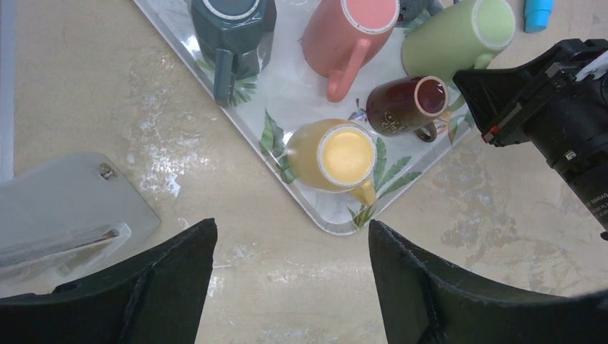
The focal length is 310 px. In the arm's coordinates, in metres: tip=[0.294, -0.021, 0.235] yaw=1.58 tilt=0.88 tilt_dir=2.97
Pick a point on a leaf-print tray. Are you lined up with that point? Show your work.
Leaf-print tray: pixel (279, 102)
Where the gripper would land if it went straight down: (260, 198)
Error right in the picture ≈ 0.021 m
Error up in the picture ≈ 0.114 m
Picture right, in the arm's axes = (cos(yaw), sin(yaw)) = (cos(1.58), sin(1.58)) = (-0.009, 1.000)
Picture up, in the arm's axes = (-sin(yaw), cos(yaw)) = (-1.000, -0.009)
Move = error right · picture right + error up · picture up = 0.021 · (-0.009, 1.000) + 0.114 · (-1.000, -0.009) = (-0.114, 0.020) m
New position = tip + move = (0.294, -0.021) + (-0.114, 0.020) = (0.180, -0.001) m
Distance to move = √((-0.114)² + 0.020²) = 0.116 m
Lined up (within 0.02 m)? 0.116 ≥ 0.02, so no
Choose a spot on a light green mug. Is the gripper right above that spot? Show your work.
Light green mug: pixel (457, 42)
Where the gripper would land if it went straight down: (260, 198)
Error right in the picture ≈ 0.195 m
Error up in the picture ≈ 0.166 m
Picture right, in the arm's axes = (cos(yaw), sin(yaw)) = (cos(1.58), sin(1.58)) = (-0.009, 1.000)
Picture up, in the arm's axes = (-sin(yaw), cos(yaw)) = (-1.000, -0.009)
Move = error right · picture right + error up · picture up = 0.195 · (-0.009, 1.000) + 0.166 · (-1.000, -0.009) = (-0.168, 0.194) m
New position = tip + move = (0.294, -0.021) + (-0.168, 0.194) = (0.126, 0.173) m
Distance to move = √((-0.168)² + 0.194²) = 0.257 m
Lined up (within 0.02 m)? 0.257 ≥ 0.02, so no
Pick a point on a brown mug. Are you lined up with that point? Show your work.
Brown mug: pixel (408, 102)
Where the gripper would land if it went straight down: (260, 198)
Error right in the picture ≈ 0.143 m
Error up in the picture ≈ 0.103 m
Picture right, in the arm's axes = (cos(yaw), sin(yaw)) = (cos(1.58), sin(1.58)) = (-0.009, 1.000)
Picture up, in the arm's axes = (-sin(yaw), cos(yaw)) = (-1.000, -0.009)
Move = error right · picture right + error up · picture up = 0.143 · (-0.009, 1.000) + 0.103 · (-1.000, -0.009) = (-0.104, 0.142) m
New position = tip + move = (0.294, -0.021) + (-0.104, 0.142) = (0.190, 0.121) m
Distance to move = √((-0.104)² + 0.142²) = 0.176 m
Lined up (within 0.02 m)? 0.176 ≥ 0.02, so no
